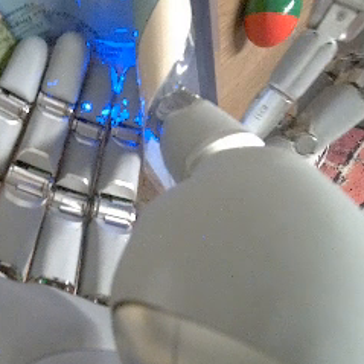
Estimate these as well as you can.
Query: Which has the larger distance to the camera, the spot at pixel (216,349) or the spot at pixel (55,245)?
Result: the spot at pixel (55,245)
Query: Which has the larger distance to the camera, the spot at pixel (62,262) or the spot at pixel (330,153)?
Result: the spot at pixel (330,153)
